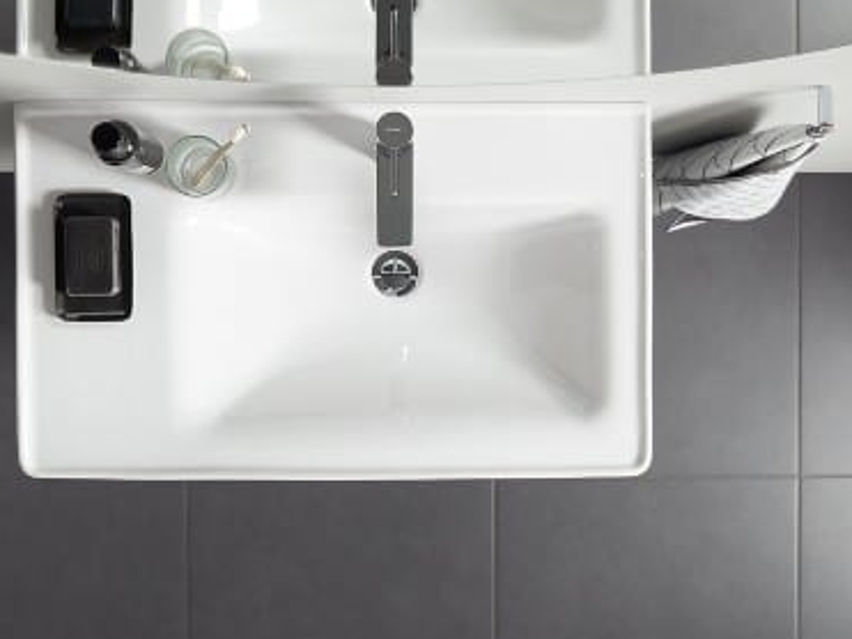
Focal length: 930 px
Estimate the actual length of the square washbasin located at (315, 306). Reply in plain English. Answer: It's 3ft long.
Depth of the faucet spout located at (396, 180) from the viewer? Reply in plain English. Answer: Estimated at 4ft.
At what distance from the camera does the square washbasin located at (315, 306) appear? Reply in plain English. Answer: Looks like 4ft.
Check whether the faucet spout located at (396, 180) measures more than 0.07ft from side to side. Yes or no? Answer: yes
